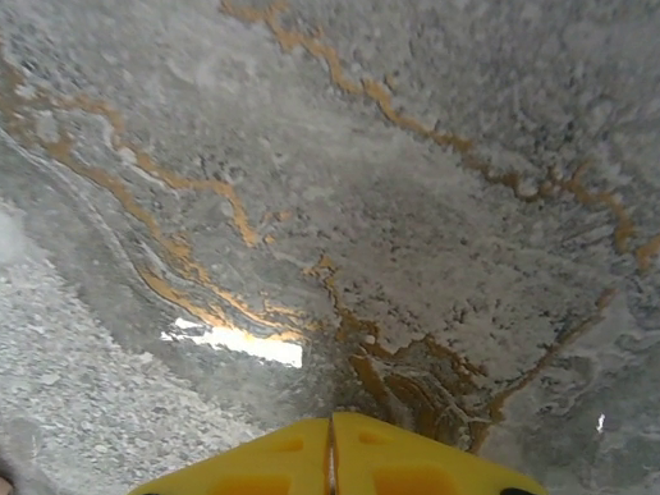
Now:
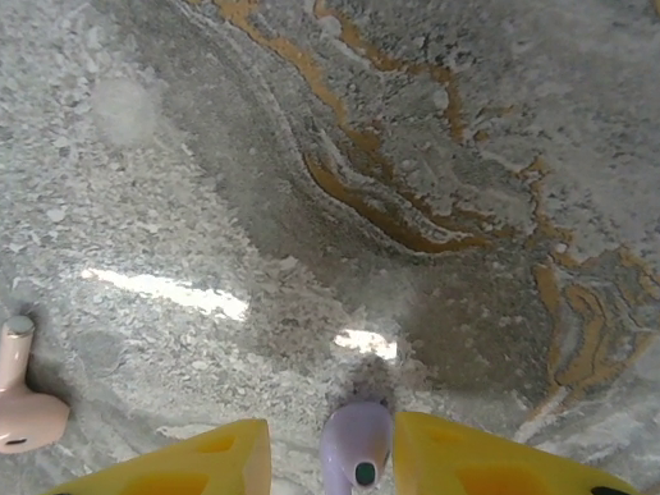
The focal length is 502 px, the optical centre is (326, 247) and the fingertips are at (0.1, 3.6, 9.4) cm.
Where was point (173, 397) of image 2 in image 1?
[87, 477]
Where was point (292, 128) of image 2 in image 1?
[120, 242]
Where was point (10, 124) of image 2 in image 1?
out of view
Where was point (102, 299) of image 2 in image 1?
[18, 390]
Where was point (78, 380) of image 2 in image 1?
[15, 461]
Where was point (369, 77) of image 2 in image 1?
[166, 195]
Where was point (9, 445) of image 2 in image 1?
out of view
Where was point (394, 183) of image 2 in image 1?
[210, 285]
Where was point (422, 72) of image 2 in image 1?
[206, 187]
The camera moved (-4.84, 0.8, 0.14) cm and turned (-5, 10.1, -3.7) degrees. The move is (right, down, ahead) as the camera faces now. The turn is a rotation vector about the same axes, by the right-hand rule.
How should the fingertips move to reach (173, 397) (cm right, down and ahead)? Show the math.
Match in image 1: (87, 477)
Lens distortion: small
With the camera's turn undone = (87, 477) rotated by (5, -10.1, 3.7) degrees = (-36, 428)
Parallax in x = -36 - 173 = -209 px
Pixels from centre = -36 - 326 = -362 px
Depth = (focal length * move right - pixels from centre * move ahead) / parallax = (502 * (-4.84) - (-362) * 0.14) / (-209) = (-2429.68 - (-50.68)) / (-209) = -2379 / (-209) = 11.4 cm
Right of the camera = (x - centre x) * depth / focal length = (173 - 326) * 11.4 / 502 = -3.5 cm
Down from the camera = (y - centre y) * depth / focal length = (397 - 247) * 11.4 / 502 = 3.4 cm
From the fingertips = (right, down, depth) - fingertips = (-3.5, 3.4, 11.4) - (0.1, 3.6, 9.4) = (-3.6, -0.2, 2.0) cm
Between the fingers? no
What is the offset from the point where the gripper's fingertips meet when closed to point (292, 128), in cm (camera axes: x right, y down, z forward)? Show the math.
Match in image 1: (120, 242)
Lens distortion: small
With the camera's turn undone = (120, 242) rotated by (5, -10.1, 3.7) degrees = (8, 178)
Parallax in x = 8 - 292 = -284 px
Pixels from centre = 8 - 326 = -318 px
Depth = (focal length * move right - pixels from centre * move ahead) / parallax = (502 * (-4.84) - (-318) * 0.14) / (-284) = (-2429.68 - (-44.52)) / (-284) = -2385.16 / (-284) = 8.4 cm
Right of the camera = (x - centre x) * depth / focal length = (292 - 326) * 8.4 / 502 = -0.6 cm
Down from the camera = (y - centre y) * depth / focal length = (128 - 247) * 8.4 / 502 = -2.0 cm
From the fingertips = (right, down, depth) - fingertips = (-0.6, -2.0, 8.4) - (0.1, 3.6, 9.4) = (-0.7, -5.6, -1.0) cm
Between the fingers? no
